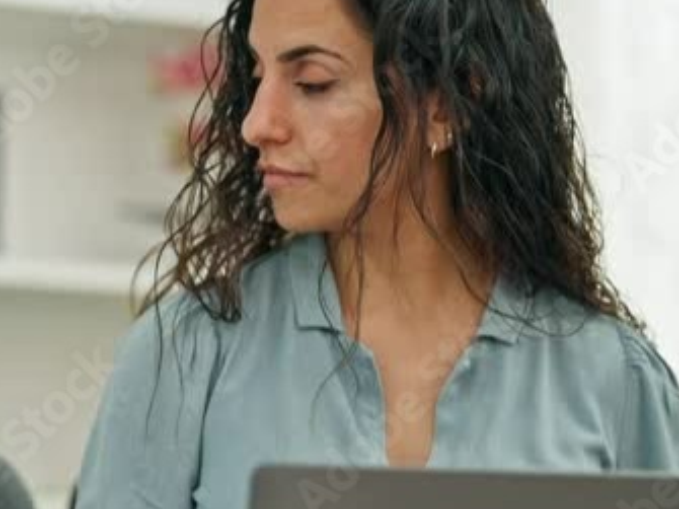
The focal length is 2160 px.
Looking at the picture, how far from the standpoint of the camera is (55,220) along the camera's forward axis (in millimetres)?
3372

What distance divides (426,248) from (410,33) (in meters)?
0.18

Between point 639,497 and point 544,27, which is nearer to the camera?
point 639,497

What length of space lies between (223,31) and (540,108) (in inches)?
11.0

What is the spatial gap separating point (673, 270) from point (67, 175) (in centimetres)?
99

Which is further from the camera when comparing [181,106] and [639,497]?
[181,106]

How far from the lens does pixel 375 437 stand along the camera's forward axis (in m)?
1.70

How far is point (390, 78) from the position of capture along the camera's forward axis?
1.74 m

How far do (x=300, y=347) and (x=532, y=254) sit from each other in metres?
0.22

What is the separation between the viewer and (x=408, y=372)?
174 centimetres

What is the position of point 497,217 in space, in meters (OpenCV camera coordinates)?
(0.13, -0.03, 1.79)

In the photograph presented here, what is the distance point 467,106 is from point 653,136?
1233 mm

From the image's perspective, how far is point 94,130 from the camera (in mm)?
3406

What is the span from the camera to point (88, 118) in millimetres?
3401

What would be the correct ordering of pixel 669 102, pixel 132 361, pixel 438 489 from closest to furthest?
pixel 438 489 < pixel 132 361 < pixel 669 102

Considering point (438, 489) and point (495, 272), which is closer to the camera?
point (438, 489)

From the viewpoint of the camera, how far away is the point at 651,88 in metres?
2.99

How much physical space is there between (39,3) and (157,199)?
38cm

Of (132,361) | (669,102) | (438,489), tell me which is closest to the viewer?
(438,489)

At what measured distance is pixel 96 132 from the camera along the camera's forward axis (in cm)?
341

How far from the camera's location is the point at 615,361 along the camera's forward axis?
5.82 ft

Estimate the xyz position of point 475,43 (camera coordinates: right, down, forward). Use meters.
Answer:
(0.11, -0.17, 1.79)

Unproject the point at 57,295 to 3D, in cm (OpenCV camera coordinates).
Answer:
(-44, 6, 333)
